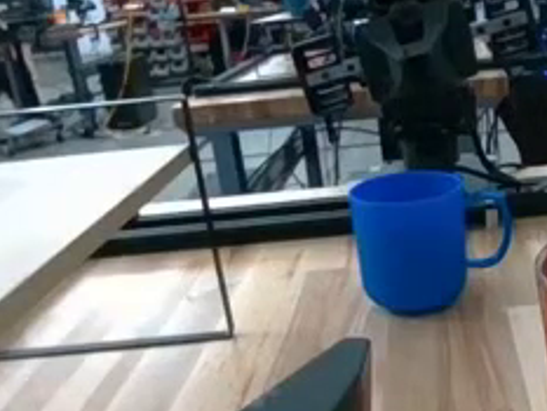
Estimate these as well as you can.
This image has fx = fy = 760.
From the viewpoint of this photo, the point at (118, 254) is 0.824 meters away.
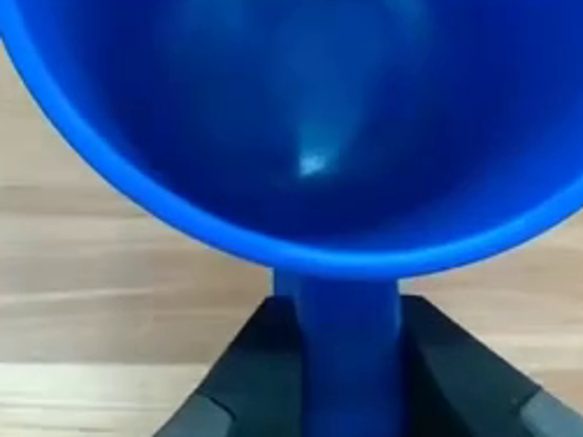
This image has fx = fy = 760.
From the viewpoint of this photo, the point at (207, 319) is 0.232 meters away.
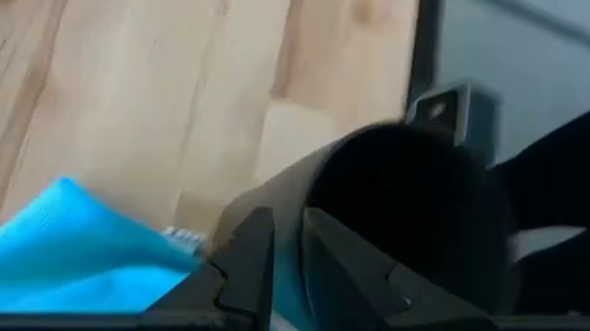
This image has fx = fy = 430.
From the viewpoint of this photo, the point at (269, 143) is 0.269 meters away.
